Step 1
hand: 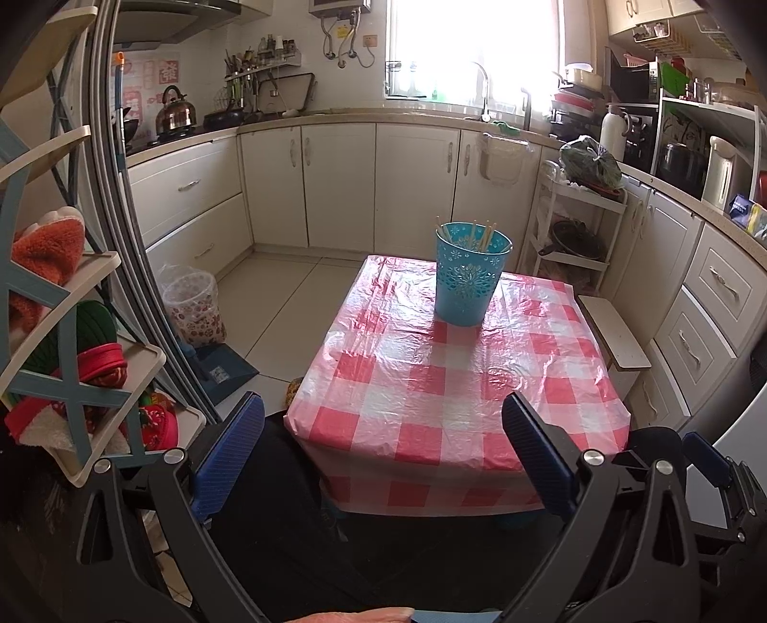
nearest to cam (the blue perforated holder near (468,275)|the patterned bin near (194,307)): the blue perforated holder
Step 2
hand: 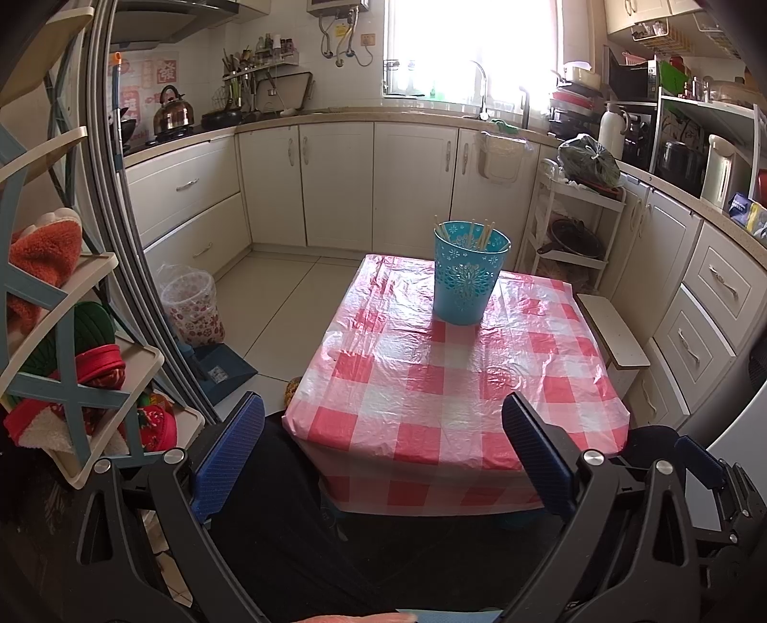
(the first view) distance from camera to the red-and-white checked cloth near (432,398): 40.1 cm
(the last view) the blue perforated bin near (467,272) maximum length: 19.2 cm
